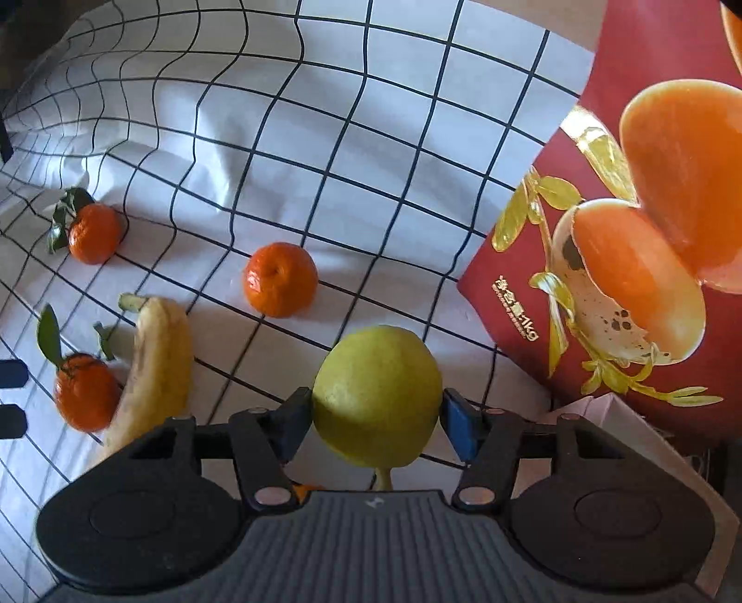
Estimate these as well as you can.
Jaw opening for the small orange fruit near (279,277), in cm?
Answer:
4.2 centimeters.
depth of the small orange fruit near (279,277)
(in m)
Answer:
0.175 meters.
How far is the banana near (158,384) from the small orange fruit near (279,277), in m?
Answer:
0.083 meters.
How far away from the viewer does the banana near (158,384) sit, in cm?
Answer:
14.1 centimeters.
